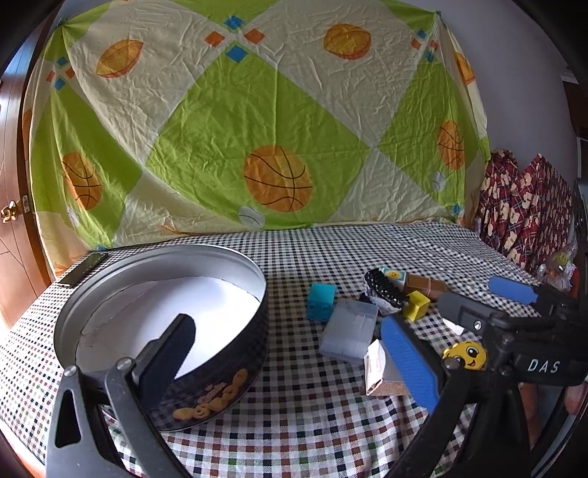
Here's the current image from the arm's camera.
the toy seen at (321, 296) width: 3.1 cm
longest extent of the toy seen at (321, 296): 4.8 cm
